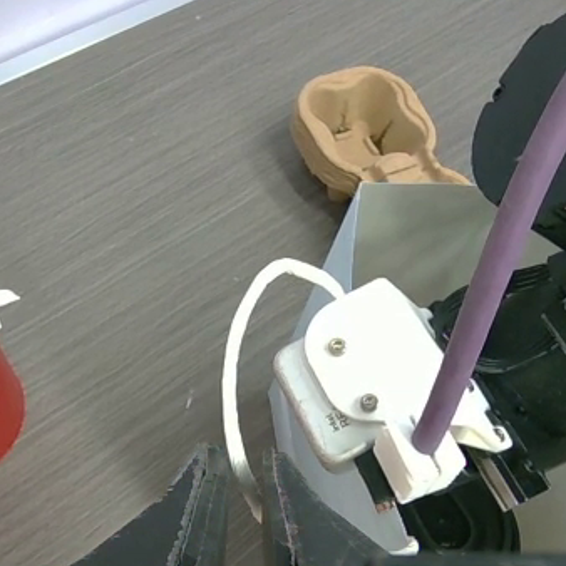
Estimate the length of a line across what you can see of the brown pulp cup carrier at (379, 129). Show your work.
Real size ≈ 11.4 cm
Opposite edges: (295, 141), (432, 122)
Size in the image = √((432 − 295)² + (141 − 122)²) = 138 px
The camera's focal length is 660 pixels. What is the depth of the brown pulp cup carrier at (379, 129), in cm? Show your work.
Distance from the camera = focal length × real size / size in the image = 660 × 11.4 / 138 = 54.5 cm
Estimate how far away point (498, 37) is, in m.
0.680
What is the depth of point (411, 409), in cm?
19.1
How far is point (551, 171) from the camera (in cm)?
12.4
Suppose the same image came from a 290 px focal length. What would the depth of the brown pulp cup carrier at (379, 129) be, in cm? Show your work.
Distance from the camera = focal length × real size / size in the image = 290 × 11.4 / 138 = 24.0 cm
